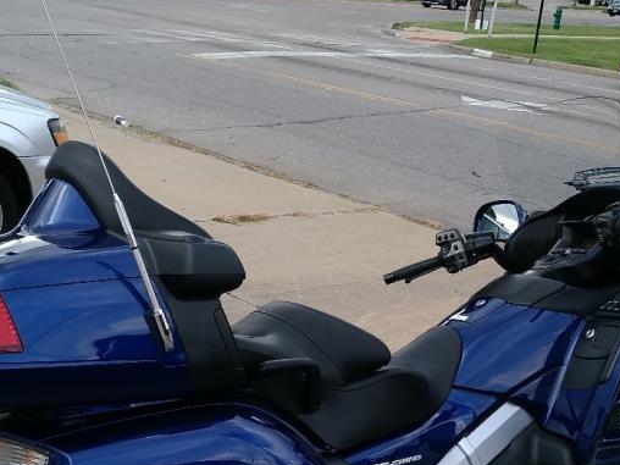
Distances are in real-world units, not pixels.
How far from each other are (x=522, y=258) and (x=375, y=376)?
0.87 m

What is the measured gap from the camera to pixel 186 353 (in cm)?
221

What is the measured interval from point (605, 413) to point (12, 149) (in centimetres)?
412

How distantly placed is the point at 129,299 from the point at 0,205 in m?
4.04

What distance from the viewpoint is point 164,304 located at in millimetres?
2205

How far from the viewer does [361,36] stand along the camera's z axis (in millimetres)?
30007

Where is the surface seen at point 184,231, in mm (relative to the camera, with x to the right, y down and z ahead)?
(-308, -3, 2435)

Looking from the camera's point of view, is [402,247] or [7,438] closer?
[7,438]

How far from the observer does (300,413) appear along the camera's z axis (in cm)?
252

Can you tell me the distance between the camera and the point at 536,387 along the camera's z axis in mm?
2885

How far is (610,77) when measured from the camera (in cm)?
2441

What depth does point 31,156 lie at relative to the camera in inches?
234

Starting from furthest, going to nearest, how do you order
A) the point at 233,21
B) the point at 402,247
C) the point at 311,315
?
the point at 233,21 > the point at 402,247 > the point at 311,315

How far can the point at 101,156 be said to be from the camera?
2.42 m

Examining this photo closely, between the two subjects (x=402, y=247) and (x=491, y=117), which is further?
(x=402, y=247)

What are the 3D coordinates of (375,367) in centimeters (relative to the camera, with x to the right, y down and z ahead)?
(18, 37, 269)

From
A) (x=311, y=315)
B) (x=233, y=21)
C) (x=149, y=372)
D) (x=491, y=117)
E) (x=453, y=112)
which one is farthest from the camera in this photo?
(x=233, y=21)

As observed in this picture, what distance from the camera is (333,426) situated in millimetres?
2569

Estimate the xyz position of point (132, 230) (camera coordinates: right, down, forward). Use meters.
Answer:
(-0.41, -0.01, 2.27)

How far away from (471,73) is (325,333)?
746 inches

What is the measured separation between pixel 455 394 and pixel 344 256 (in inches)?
166

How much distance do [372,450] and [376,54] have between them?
21294mm
